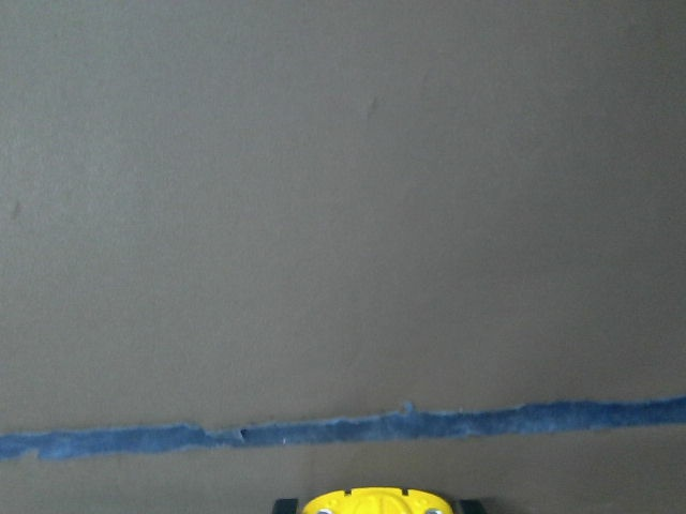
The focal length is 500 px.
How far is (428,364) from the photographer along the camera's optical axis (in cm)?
16.2

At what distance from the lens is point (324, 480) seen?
0.524 feet

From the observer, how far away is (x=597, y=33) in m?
0.170

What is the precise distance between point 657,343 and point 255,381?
0.131 metres

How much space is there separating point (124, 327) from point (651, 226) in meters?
0.177

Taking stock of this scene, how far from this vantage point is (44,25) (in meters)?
0.176

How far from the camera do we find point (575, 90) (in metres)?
0.169

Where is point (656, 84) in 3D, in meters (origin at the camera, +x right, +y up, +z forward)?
(0.106, 0.060, 0.168)

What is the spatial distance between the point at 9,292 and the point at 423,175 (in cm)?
14.6

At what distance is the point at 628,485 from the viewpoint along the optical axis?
0.157m

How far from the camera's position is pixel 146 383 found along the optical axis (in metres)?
0.164

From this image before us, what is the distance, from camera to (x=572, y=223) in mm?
165

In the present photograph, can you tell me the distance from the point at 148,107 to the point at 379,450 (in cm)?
13.9

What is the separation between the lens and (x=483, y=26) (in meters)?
0.171

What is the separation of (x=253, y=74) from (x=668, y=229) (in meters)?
0.148

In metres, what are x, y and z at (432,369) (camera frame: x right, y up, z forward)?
(0.029, -0.036, 0.162)

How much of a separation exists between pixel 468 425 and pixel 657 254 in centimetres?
8.4

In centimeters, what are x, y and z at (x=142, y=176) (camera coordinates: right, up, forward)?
(-6.9, 2.9, 17.0)
